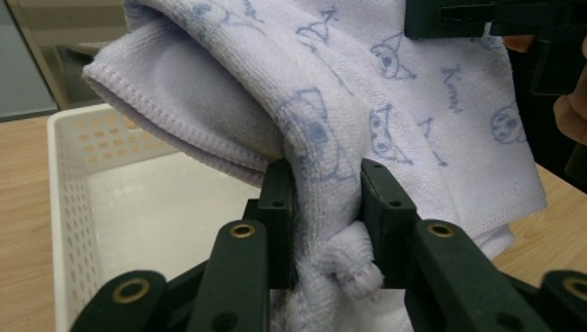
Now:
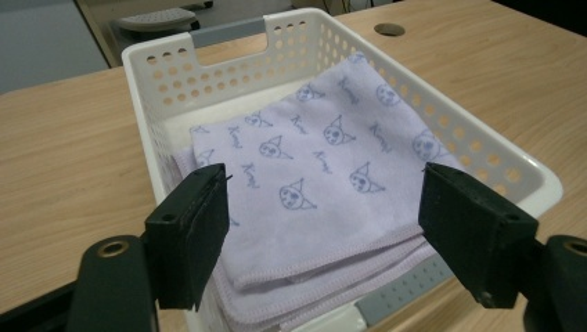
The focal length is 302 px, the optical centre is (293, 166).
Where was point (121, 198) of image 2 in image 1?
[31, 255]
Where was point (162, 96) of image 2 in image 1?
[87, 154]
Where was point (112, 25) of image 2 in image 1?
[59, 46]
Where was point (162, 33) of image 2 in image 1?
hidden
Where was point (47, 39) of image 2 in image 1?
out of view
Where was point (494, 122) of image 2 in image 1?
hidden
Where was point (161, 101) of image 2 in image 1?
[86, 159]
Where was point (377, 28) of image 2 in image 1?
hidden
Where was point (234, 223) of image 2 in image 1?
hidden
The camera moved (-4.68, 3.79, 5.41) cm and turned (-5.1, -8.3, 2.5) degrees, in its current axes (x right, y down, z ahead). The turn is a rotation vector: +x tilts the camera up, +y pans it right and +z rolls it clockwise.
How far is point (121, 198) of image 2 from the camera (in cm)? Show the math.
In image 1: (31, 255)
Lens distortion: small
With the camera's turn undone = (31, 255) rotated by (5.1, 8.3, -2.5) degrees = (107, 228)
Parallax in y = 228 - 198 = 30 px
Pixels from centre = 228 - 166 = 62 px
Depth = (focal length * move down - pixels from centre * move ahead) / parallax = (302 * 3.79 - 62 * 5.41) / 30 = (1144.58 - 335.42) / 30 = 809.16 / 30 = 27.0 cm
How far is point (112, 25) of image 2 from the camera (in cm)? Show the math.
In image 1: (59, 46)
Lens distortion: small
With the camera's turn undone = (59, 46) rotated by (5.1, 8.3, -2.5) degrees = (110, 36)
Parallax in y = 36 - 25 = 11 px
Pixels from centre = 36 - 166 = -130 px
Depth = (focal length * move down - pixels from centre * move ahead) / parallax = (302 * 3.79 - (-130) * 5.41) / 11 = (1144.58 - (-703.3)) / 11 = 1847.88 / 11 = 168.0 cm
